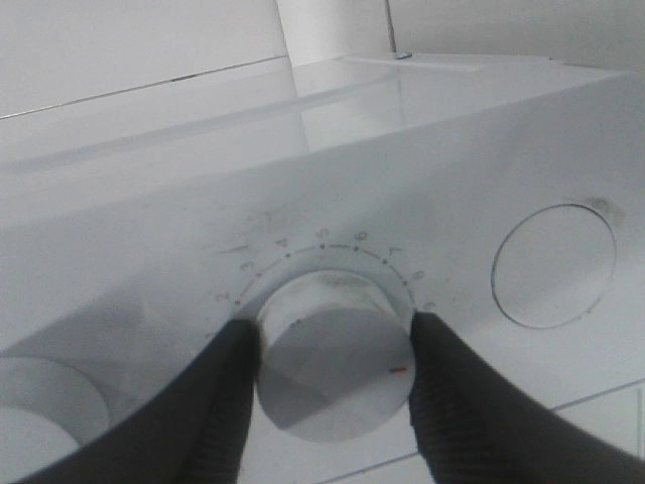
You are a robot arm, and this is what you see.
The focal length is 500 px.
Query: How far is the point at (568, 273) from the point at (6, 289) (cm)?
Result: approximately 13 cm
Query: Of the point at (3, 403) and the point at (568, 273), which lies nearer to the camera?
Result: the point at (3, 403)
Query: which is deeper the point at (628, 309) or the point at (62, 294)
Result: the point at (628, 309)
